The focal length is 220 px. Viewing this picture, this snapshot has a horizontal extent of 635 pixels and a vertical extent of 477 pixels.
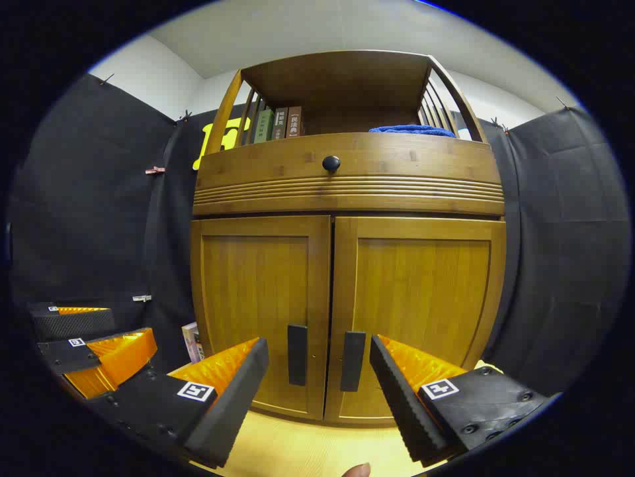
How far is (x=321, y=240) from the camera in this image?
0.308 m

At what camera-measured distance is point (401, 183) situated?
28.7 centimetres

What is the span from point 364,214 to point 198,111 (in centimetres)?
122.5

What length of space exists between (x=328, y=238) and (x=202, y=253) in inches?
9.24

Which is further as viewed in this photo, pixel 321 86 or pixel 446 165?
pixel 321 86

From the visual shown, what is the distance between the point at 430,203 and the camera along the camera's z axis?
275 mm

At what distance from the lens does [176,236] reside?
840 mm

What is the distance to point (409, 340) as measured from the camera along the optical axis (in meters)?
0.274

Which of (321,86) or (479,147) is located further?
(321,86)

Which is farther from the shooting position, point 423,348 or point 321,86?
point 321,86

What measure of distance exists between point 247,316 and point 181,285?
74.4cm

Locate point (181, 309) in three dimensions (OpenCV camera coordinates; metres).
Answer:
(-0.670, 0.392, 0.834)

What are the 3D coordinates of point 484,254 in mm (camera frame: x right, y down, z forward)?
(258, 25, 252)

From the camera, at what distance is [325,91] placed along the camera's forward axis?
565 mm

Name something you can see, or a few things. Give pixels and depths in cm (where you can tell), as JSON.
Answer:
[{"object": "shoe cabinet", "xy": [348, 191], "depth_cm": 30.3}, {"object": "blue cloth", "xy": [411, 130]}, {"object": "round knob", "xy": [331, 163], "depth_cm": 29.4}]

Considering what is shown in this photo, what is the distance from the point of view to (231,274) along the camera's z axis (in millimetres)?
339

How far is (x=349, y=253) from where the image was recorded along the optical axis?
0.298 meters

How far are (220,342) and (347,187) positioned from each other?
1.320 feet
